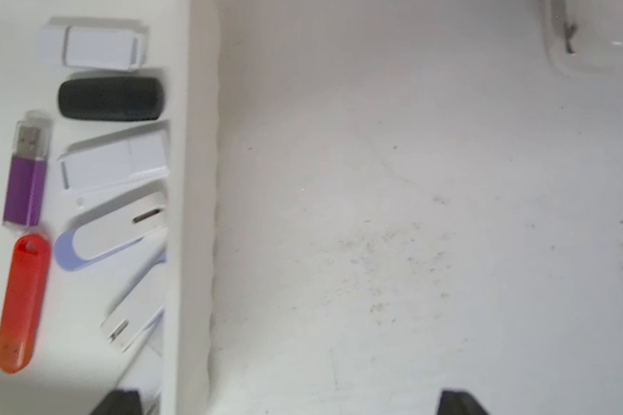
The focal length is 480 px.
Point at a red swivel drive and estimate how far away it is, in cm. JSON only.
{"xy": [27, 282], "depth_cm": 23.1}
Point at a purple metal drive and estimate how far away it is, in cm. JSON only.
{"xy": [27, 179], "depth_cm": 23.4}
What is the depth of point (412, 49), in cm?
20.1
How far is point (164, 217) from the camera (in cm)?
21.9
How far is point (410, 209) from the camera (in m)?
0.200
